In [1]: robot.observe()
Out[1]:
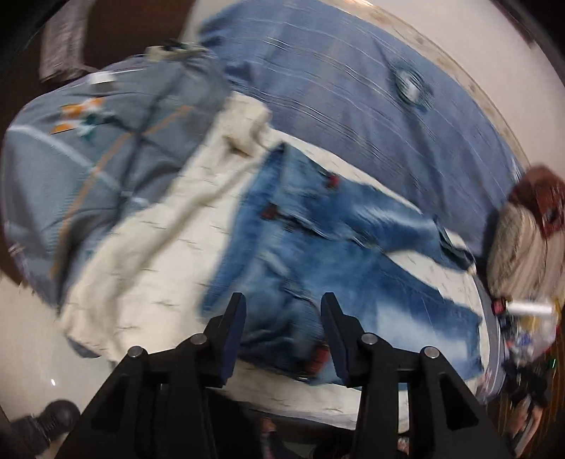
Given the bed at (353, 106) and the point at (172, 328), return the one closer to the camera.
The point at (172, 328)
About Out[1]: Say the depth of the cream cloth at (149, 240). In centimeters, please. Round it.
Roughly 22 cm
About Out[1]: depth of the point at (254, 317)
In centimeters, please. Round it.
Roughly 20 cm
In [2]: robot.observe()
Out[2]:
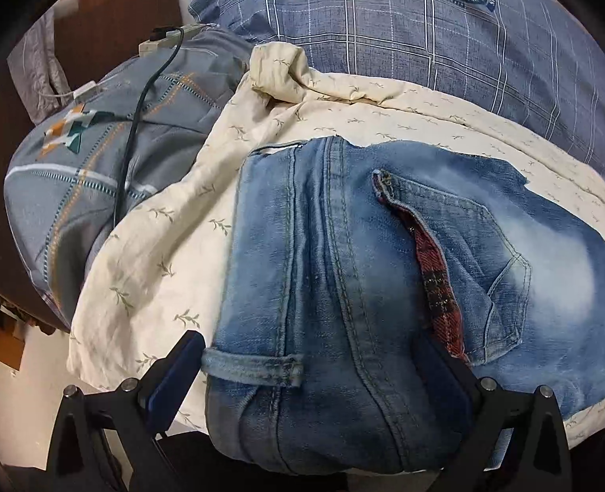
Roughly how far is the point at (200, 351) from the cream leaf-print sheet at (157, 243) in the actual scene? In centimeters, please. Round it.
Roughly 10 cm
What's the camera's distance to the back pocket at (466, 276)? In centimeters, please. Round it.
Roughly 11 cm
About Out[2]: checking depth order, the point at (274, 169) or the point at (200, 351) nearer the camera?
The point at (200, 351)
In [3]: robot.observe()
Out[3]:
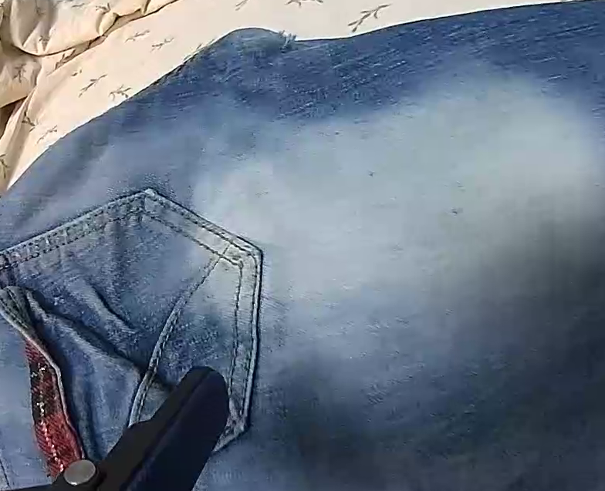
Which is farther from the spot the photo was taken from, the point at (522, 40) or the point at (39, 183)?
The point at (39, 183)
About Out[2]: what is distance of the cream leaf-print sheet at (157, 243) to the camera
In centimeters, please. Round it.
Roughly 16 cm
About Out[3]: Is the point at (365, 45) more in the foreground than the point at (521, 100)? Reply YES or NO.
NO
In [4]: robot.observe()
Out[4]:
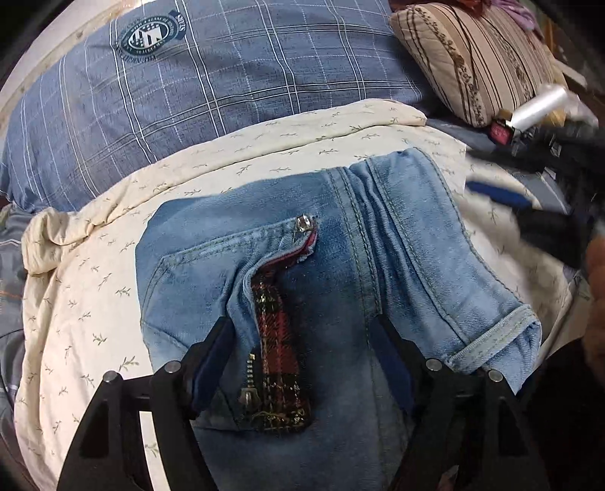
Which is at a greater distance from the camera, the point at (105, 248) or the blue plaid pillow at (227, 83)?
The blue plaid pillow at (227, 83)
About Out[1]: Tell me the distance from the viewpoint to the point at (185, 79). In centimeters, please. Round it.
Roughly 31 cm
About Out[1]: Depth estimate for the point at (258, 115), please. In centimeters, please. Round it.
Roughly 35 cm
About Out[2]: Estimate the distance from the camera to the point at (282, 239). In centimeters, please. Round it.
Roughly 12 cm
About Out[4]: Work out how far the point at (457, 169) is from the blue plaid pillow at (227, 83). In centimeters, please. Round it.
Roughly 41 cm
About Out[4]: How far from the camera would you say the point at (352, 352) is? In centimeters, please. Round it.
Roughly 10 cm
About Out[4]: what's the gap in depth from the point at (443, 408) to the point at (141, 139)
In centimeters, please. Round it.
Roughly 26 cm
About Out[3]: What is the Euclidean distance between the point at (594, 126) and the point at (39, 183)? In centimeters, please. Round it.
Roughly 24 cm
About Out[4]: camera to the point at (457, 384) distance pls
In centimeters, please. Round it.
Roughly 6 cm
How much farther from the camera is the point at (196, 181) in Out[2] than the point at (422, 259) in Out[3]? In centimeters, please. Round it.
4 cm
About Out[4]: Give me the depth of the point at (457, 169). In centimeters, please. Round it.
Roughly 23 cm
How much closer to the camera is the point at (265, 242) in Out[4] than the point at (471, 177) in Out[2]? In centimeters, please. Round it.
4 cm
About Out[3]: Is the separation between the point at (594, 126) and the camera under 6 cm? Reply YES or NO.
NO
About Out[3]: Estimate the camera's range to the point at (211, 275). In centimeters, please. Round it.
Roughly 17 cm
